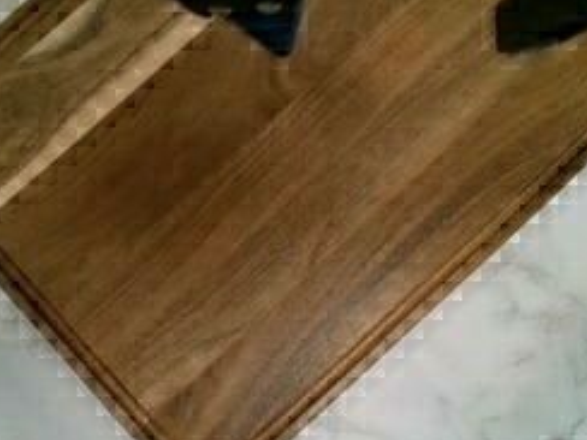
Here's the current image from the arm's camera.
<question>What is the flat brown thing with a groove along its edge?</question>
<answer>It looks like a cutting board.</answer>
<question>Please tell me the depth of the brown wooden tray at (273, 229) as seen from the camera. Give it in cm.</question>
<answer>45.2</answer>
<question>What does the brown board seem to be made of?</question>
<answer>It seems to be made of wood.</answer>
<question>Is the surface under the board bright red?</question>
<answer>No, the surface under the board is whitish with grey marbling.</answer>
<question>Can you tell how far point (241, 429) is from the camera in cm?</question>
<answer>43.3</answer>
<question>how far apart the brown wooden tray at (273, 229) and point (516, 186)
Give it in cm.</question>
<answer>15.2</answer>
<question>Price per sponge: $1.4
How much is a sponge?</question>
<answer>A sponge costs $1.4.</answer>
